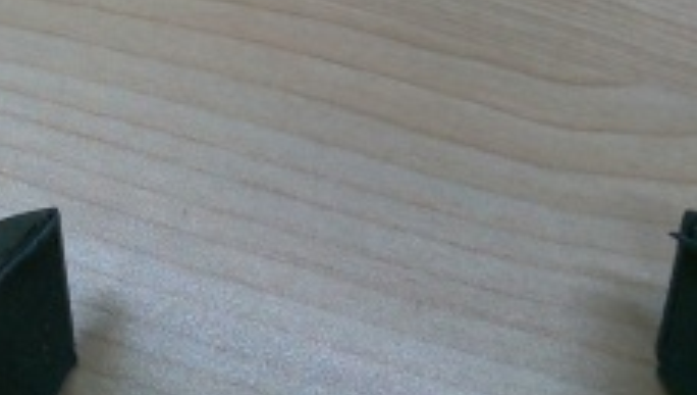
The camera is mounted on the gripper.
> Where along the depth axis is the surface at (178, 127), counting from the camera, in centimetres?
12 cm
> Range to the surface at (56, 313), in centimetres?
8 cm
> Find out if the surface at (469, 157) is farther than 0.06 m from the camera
Yes
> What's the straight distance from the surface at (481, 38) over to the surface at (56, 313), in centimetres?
9 cm
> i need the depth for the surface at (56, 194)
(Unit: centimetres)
11 cm
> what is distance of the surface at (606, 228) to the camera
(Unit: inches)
4 in
